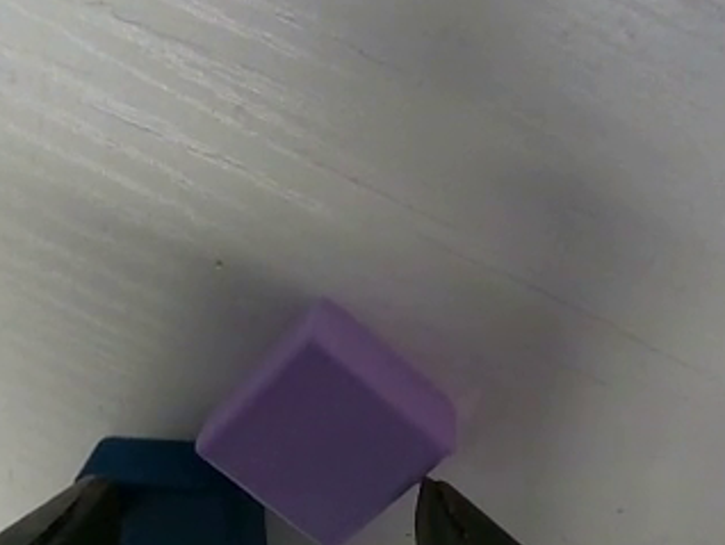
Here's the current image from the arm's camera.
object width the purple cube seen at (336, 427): 3 cm
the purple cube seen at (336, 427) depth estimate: 14 cm
